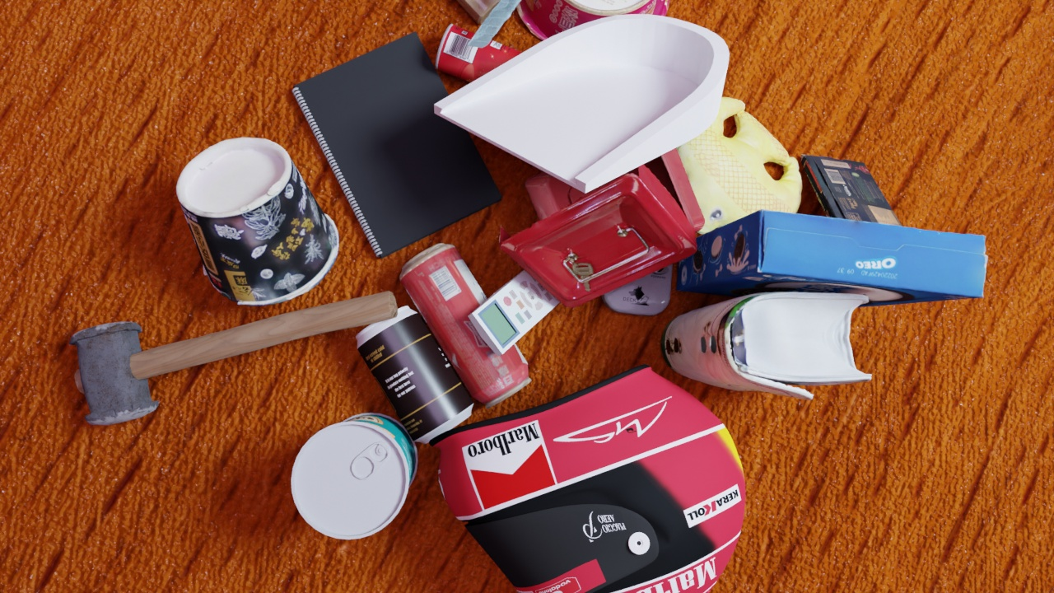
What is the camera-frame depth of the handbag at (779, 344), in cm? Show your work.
Opposite edges: (661, 344), (851, 344)
Real size across the line of sight ≈ 18.5 cm
Apparent size = 851 − 661 = 190 px
Focal length ≈ 760 px
Depth = focal length × real size ÷ apparent size = 760 × 18.5 ÷ 190 = 74.0 cm
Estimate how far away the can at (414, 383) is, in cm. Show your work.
Opposite edges: (382, 321), (448, 430)
Real size across the line of sight ≈ 13.0 cm
Apparent size = √((448 − 382)² + (430 − 321)²) = 127 px
Depth = focal length × real size ÷ apparent size = 760 × 13.0 ÷ 127 = 77.8 cm
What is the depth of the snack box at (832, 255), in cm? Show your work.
Opposite edges: (679, 263), (984, 277)
Real size across the line of sight ≈ 29.3 cm
Apparent size = √((984 − 679)² + (277 − 263)²) = 305 px
Depth = focal length × real size ÷ apparent size = 760 × 29.3 ÷ 305 = 73.0 cm
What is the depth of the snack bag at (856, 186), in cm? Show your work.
Opposite edges: (802, 156), (900, 224)
Real size across the line of sight ≈ 12.7 cm
Apparent size = √((900 − 802)² + (224 − 156)²) = 119 px
Depth = focal length × real size ÷ apparent size = 760 × 12.7 ÷ 119 = 81.1 cm
